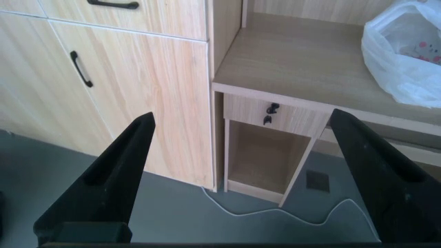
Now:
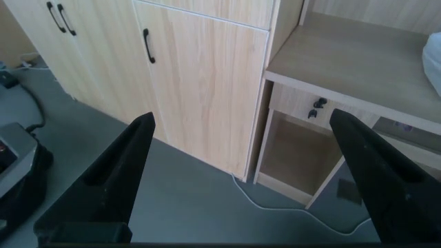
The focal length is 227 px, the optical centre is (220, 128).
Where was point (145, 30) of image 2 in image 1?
[73, 53]
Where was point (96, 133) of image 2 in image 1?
[45, 168]
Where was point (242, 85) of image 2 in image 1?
[192, 99]
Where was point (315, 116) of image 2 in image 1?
[270, 121]
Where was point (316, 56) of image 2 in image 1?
[262, 59]
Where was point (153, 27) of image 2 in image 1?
[81, 48]
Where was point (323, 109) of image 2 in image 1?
[277, 114]
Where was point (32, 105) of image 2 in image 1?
out of view
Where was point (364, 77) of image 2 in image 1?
[311, 76]
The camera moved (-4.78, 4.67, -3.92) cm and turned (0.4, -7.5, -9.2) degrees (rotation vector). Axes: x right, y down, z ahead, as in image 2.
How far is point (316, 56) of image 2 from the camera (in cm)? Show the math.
In image 1: (262, 59)
Lens distortion: small
Without the rotation = (262, 59) rotated by (-0.4, 7.5, 9.2) degrees = (304, 69)
Shift in y = 69 - 56 = 13 px
Pixels from centre = 69 - 128 = -59 px
Depth = (focal length * move down - pixels from centre * move ahead) / shift = (227 * 4.67 - (-59) * (-3.92)) / 13 = (1060.09 - 231.28) / 13 = 828.81 / 13 = 63.8 cm
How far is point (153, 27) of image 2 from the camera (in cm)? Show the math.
In image 1: (81, 48)
Lens distortion: small
Without the rotation = (81, 48) rotated by (-0.4, 7.5, 9.2) degrees = (132, 37)
Shift in x = 132 - 153 = -21 px
Pixels from centre = 132 - 220 = -88 px
Depth = (focal length * move right - pixels from centre * move ahead) / shift = (227 * (-4.78) - (-88) * (-3.92)) / (-21) = (-1085.06 - 344.96) / (-21) = -1430.02 / (-21) = 68.1 cm
